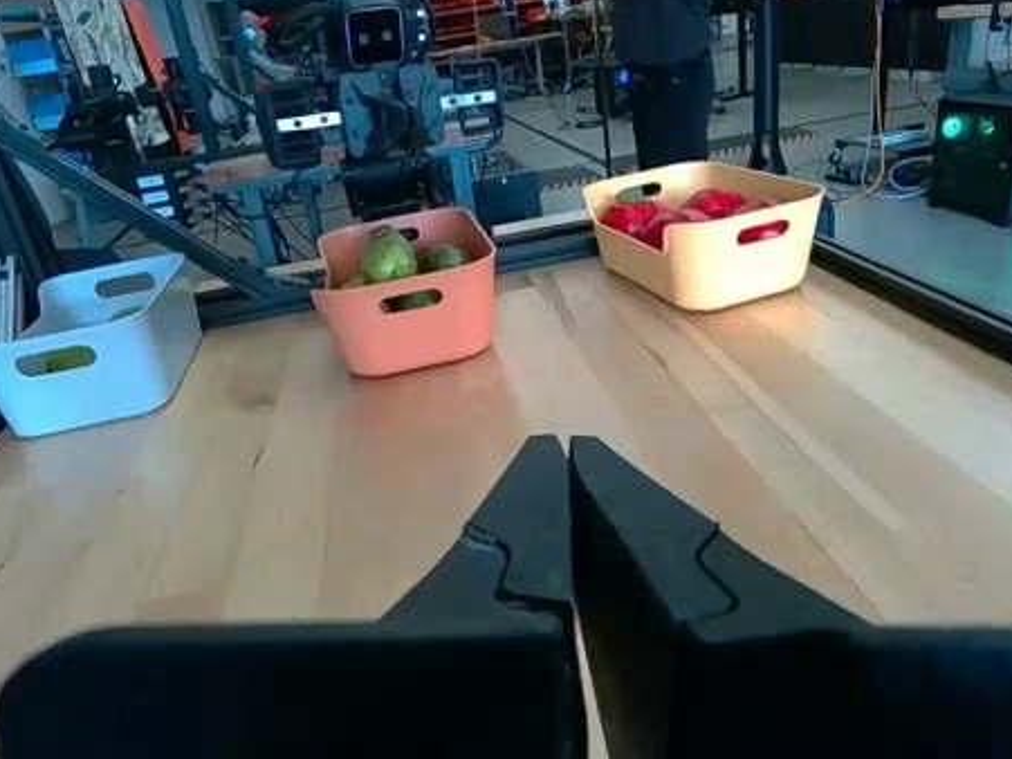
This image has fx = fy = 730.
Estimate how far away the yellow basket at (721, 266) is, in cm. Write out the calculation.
Actual size ~ 19.2 cm
Opposite edges: (603, 256), (818, 212)
Size in the image = sqrt((818 - 603)**2 + (256 - 212)**2) = 219 px
Distance = focal length * actual size / size in the image = 730 * 19.2 / 219 = 64.0 cm
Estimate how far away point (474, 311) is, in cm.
56.4
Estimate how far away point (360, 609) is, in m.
0.337
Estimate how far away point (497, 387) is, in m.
0.519
